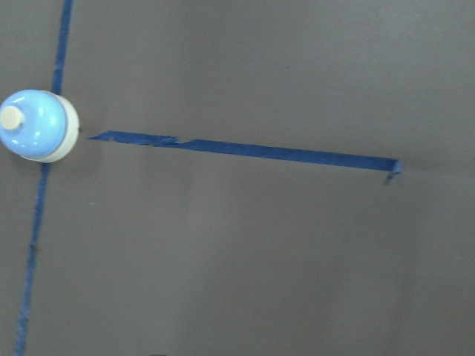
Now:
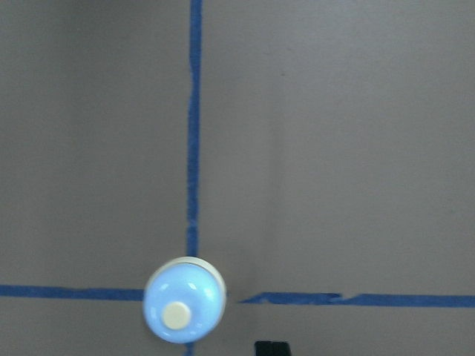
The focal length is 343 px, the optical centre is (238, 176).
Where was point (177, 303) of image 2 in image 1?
[12, 107]
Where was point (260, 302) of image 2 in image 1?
[106, 139]
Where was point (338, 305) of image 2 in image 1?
[173, 148]
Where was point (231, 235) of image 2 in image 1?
[89, 78]
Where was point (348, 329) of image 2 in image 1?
[179, 171]
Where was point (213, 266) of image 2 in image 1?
[71, 104]
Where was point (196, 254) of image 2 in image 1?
[59, 92]
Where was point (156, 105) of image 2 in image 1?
out of view
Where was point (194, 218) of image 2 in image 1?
[61, 62]
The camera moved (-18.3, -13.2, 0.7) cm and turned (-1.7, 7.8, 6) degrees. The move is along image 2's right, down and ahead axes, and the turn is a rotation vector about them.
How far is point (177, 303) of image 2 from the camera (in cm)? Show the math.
In image 1: (12, 107)
Lens distortion: small
Without the rotation = (12, 107) rotated by (1.7, -7.8, -6) degrees = (-71, 118)
Shift in x = -71 - 177 = -248 px
Pixels from centre = -71 - 238 = -309 px
Depth = (focal length * move right - pixels from centre * move ahead) / shift = (343 * (-18.3) - (-309) * 0.7) / (-248) = (-6276.9 - (-216.3)) / (-248) = -6060.6 / (-248) = 24.4 cm
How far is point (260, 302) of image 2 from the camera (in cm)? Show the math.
In image 1: (106, 139)
Lens distortion: small
Without the rotation = (106, 139) rotated by (1.7, -7.8, -6) degrees = (45, 143)
Shift in x = 45 - 260 = -215 px
Pixels from centre = 45 - 238 = -193 px
Depth = (focal length * move right - pixels from centre * move ahead) / shift = (343 * (-18.3) - (-193) * 0.7) / (-215) = (-6276.9 - (-135.1)) / (-215) = -6141.8 / (-215) = 28.6 cm
